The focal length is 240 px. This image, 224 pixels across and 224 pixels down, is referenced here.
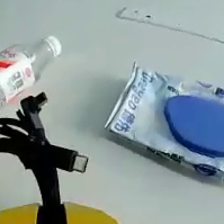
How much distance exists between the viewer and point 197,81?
0.30 m

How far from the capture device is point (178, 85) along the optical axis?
0.29 meters

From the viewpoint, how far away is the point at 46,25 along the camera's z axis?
44.4 centimetres

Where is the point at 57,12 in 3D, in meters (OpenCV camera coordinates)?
(-0.112, -0.221, 0.487)

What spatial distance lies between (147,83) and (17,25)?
330 millimetres

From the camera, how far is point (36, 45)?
0.30 metres

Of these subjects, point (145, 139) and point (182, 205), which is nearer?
point (182, 205)

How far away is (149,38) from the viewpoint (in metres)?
0.40

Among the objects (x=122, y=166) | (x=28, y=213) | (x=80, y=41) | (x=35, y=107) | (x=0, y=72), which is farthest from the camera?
(x=80, y=41)

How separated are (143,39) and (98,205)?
0.29 m

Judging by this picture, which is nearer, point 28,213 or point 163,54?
point 28,213

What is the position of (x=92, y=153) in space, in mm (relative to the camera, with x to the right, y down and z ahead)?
(-19, 42, 241)

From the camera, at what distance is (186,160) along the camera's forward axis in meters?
0.22

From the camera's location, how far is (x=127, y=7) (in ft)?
1.63

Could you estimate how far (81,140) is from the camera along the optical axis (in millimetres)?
253

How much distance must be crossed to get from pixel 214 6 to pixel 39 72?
473 mm

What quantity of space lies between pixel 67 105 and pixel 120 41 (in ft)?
0.55

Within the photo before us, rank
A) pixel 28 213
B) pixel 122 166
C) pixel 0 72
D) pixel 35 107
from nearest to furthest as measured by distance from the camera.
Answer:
pixel 28 213
pixel 35 107
pixel 122 166
pixel 0 72

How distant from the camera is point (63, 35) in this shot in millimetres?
410

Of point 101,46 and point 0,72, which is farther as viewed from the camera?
point 101,46

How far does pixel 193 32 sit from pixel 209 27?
52 millimetres

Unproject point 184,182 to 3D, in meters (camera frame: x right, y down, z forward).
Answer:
(0.073, 0.068, 0.218)

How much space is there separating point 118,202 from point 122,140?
0.07 m
